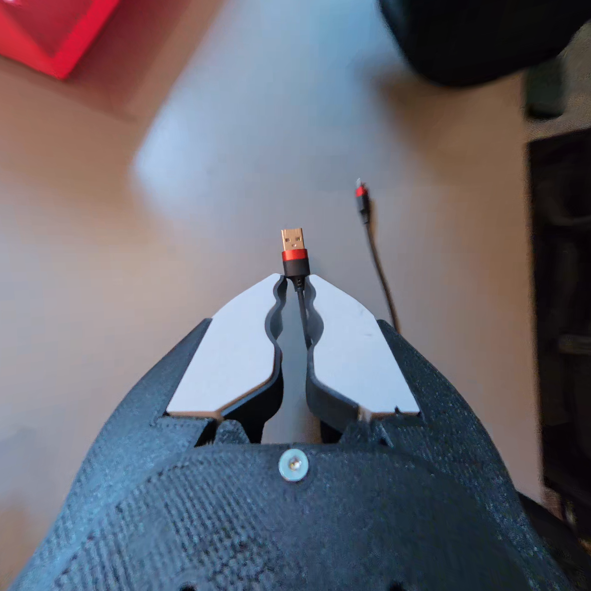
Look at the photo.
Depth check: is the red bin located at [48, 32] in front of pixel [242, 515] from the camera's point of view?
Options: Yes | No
No
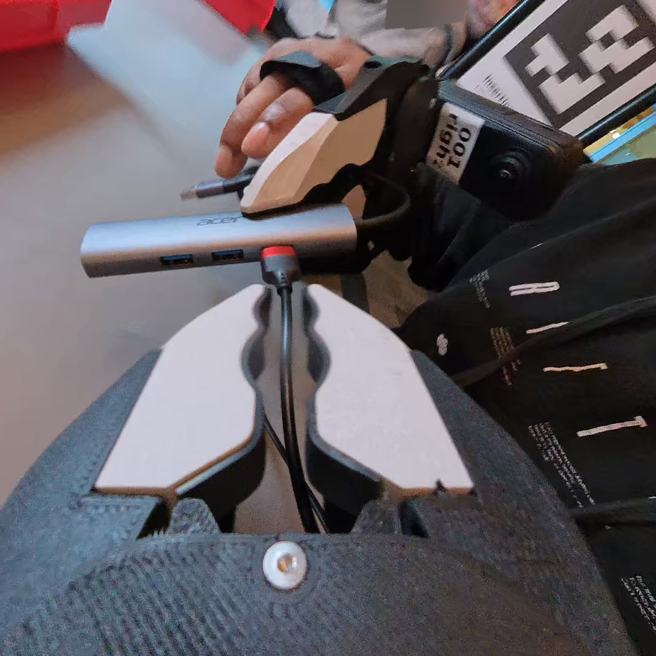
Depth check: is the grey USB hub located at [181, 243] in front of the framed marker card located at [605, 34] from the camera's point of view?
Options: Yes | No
Yes
